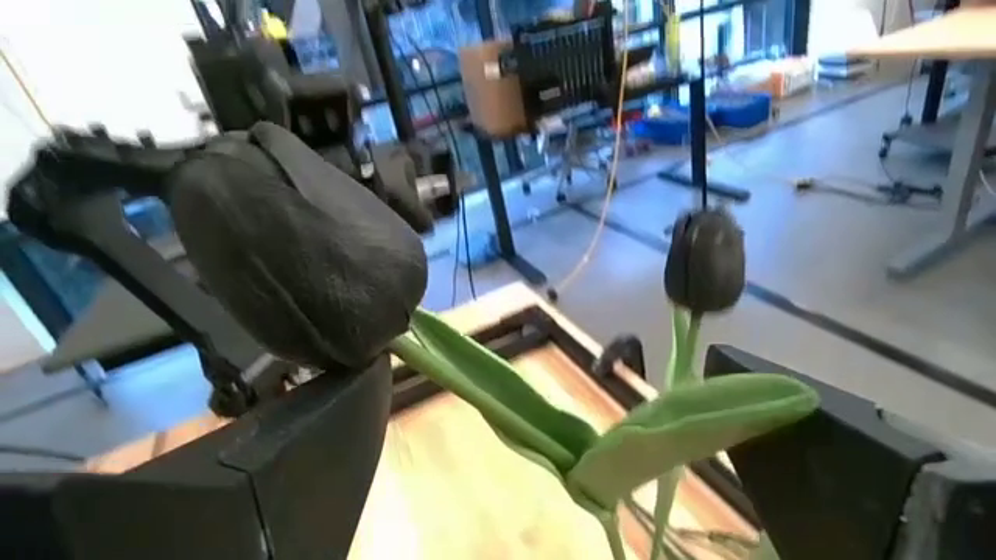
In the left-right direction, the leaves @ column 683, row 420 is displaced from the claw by 19 mm right.
